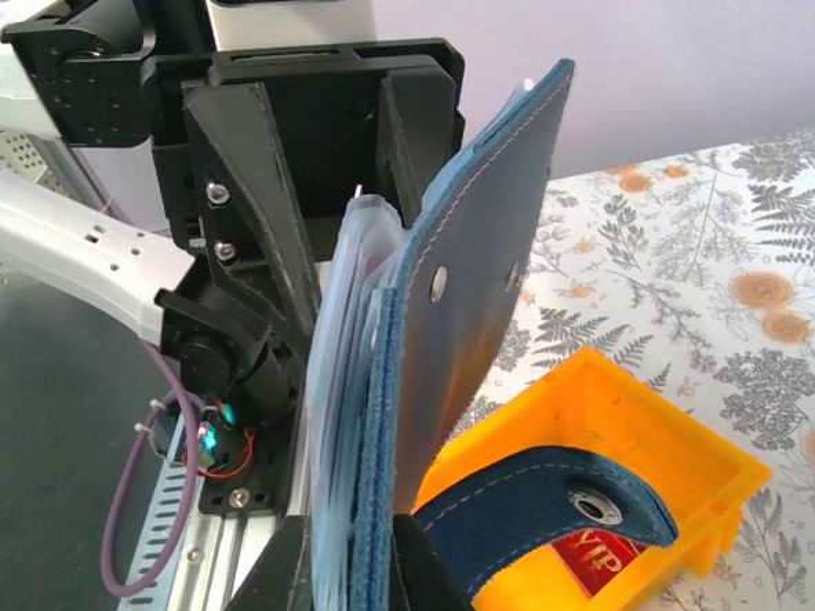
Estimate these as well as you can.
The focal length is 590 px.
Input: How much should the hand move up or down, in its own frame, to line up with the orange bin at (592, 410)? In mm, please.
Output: 134 down
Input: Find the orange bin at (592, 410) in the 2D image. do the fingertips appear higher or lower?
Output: lower
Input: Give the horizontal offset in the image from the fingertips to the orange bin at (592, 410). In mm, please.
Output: 150 right
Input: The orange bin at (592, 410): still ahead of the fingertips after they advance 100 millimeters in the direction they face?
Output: yes
